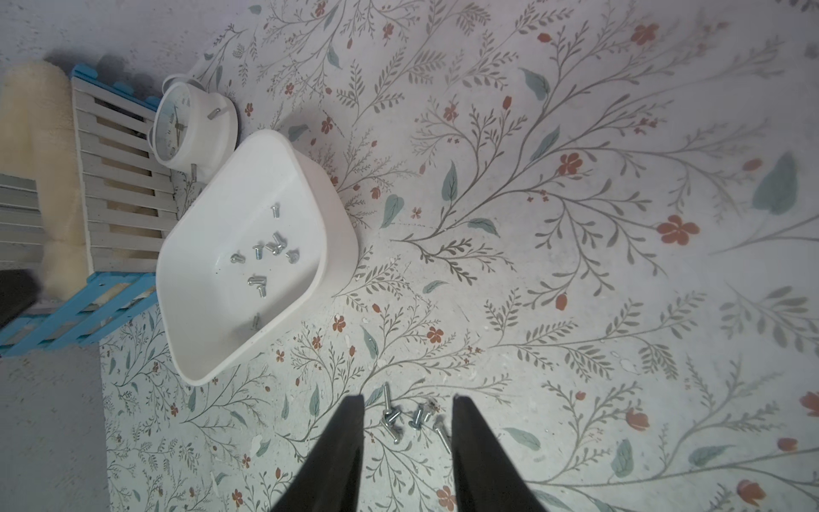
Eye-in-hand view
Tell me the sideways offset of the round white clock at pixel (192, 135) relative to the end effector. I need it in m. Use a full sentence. Measured left/right from the fingertips, the round white clock at pixel (192, 135) sits 0.259 m to the left.
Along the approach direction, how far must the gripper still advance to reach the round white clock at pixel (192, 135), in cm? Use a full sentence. The round white clock at pixel (192, 135) lies ahead of the gripper tips, along the gripper axis, by 29.9 cm.
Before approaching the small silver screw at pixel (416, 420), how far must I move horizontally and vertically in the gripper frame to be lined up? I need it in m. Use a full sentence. Move the gripper 0.008 m to the right and 0.145 m down.
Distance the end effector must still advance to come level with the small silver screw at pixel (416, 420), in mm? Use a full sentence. Moving straight along its axis, the tool tip reaches the level of the small silver screw at pixel (416, 420) after 97 mm.
